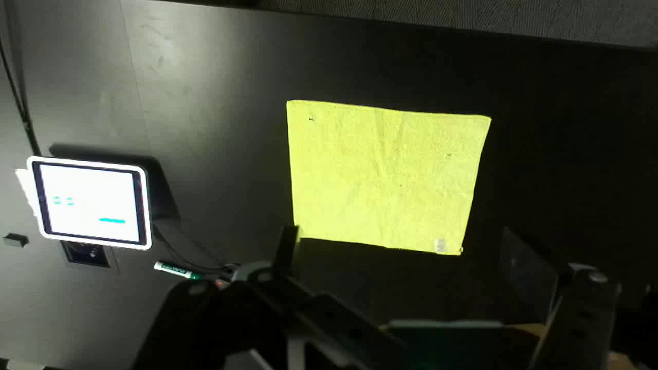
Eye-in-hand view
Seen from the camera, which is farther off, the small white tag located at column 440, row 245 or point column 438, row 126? small white tag located at column 440, row 245
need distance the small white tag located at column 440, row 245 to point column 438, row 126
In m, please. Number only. 0.280
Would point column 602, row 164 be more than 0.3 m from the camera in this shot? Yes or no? Yes
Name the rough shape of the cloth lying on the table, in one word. Square
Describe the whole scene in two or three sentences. A yellow cloth is spread out flat on a dark table, seen from above. To the left are a lit tablet in a white frame, some cables and a marker with a green end. Dark gripper parts fill much of the bottom edge, and a strip of grey textured surface shows along the top.
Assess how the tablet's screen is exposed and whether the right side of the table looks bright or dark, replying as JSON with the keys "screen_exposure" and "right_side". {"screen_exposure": "overexposed", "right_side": "dark"}
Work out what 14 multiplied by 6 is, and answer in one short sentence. 14 multiplied by 6 is 84.
